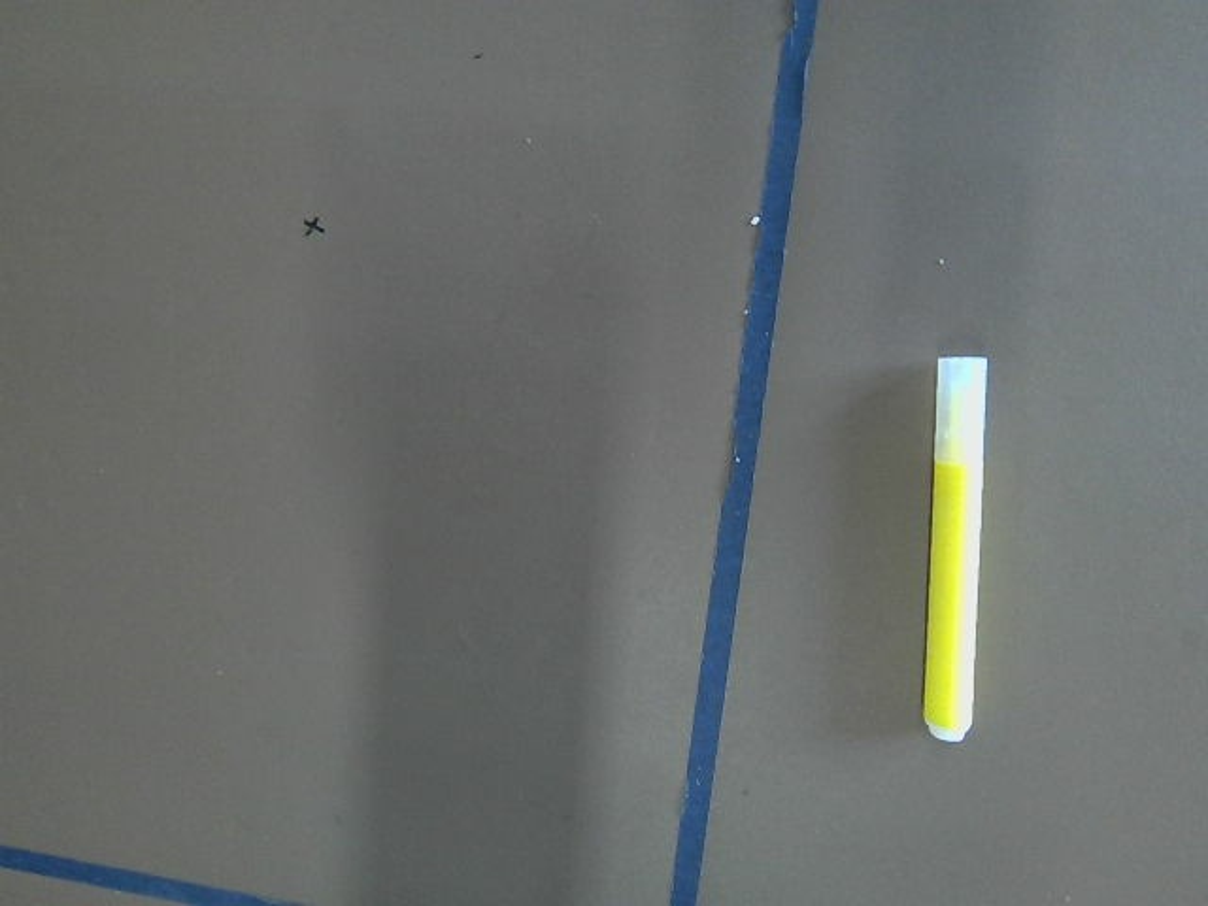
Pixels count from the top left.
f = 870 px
Prompt: How far away from the viewer does the yellow pen sit?
Response: From the lens, the yellow pen is about 11.4 inches away.

Prompt: Sanity check: how long is the yellow pen really?
Response: Lengthwise, the yellow pen comes in at around 5.2 inches.

